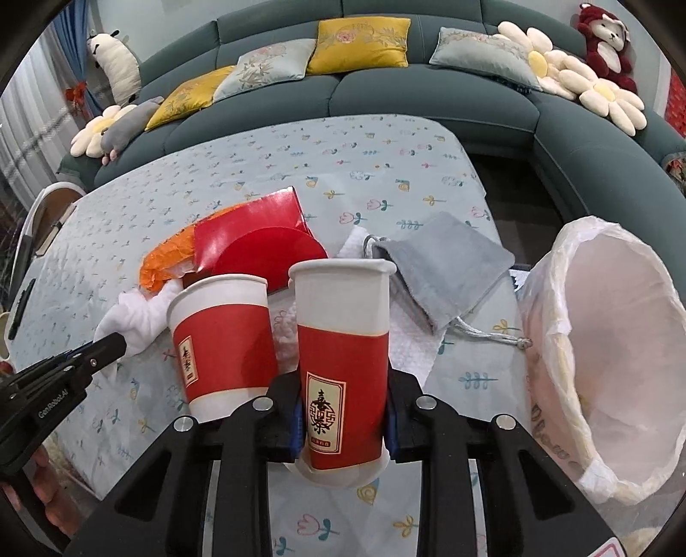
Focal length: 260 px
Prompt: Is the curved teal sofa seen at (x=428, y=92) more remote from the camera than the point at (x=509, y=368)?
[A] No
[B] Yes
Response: [B]

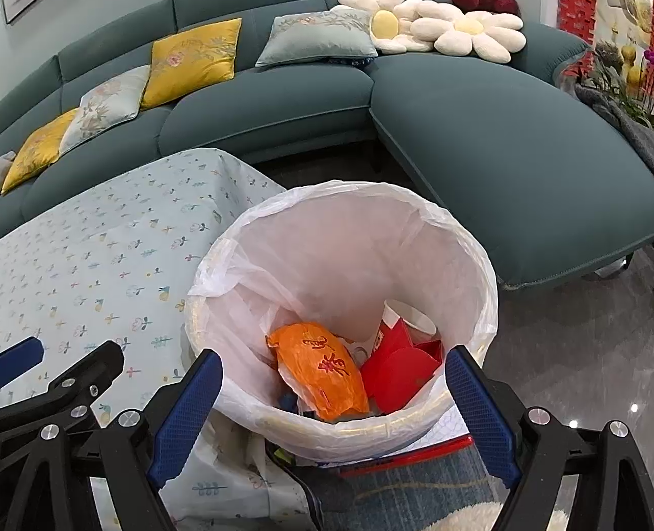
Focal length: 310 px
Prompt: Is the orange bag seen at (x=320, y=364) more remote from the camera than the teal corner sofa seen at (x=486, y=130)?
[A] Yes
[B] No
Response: [B]

